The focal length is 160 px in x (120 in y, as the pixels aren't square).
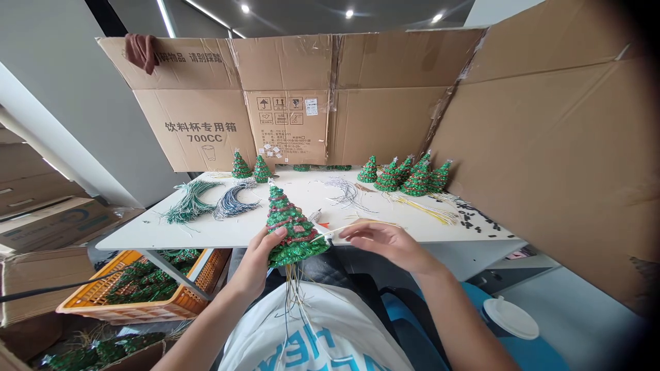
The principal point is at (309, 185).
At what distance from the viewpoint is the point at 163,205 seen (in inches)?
23.22

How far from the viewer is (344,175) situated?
0.910m

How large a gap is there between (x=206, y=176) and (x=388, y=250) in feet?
2.884

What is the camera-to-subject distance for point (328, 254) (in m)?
0.585

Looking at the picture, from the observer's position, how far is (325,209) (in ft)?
1.908

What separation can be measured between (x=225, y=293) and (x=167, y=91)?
97.8cm

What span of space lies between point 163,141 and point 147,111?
17.0 cm

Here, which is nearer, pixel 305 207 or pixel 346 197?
pixel 305 207

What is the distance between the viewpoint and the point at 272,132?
803 mm

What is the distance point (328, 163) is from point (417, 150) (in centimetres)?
46.4

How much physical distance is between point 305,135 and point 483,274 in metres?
1.104

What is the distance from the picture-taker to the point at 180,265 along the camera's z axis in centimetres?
101.6

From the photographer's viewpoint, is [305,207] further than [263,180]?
No

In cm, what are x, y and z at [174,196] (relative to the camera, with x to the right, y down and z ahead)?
(-53.9, 5.6, 65.4)

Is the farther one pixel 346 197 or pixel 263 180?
pixel 263 180

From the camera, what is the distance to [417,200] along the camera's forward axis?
672 millimetres

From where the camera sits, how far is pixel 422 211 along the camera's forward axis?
60.0 centimetres

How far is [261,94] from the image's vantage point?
2.304ft

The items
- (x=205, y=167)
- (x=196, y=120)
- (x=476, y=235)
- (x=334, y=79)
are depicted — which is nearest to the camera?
(x=476, y=235)

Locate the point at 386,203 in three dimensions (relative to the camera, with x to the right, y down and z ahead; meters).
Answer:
(0.301, 0.093, 0.643)

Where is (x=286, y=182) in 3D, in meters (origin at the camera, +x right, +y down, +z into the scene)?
(-0.115, -0.021, 0.819)

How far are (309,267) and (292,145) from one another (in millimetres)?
705

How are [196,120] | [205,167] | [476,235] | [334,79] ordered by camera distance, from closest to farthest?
[476,235] < [334,79] < [196,120] < [205,167]
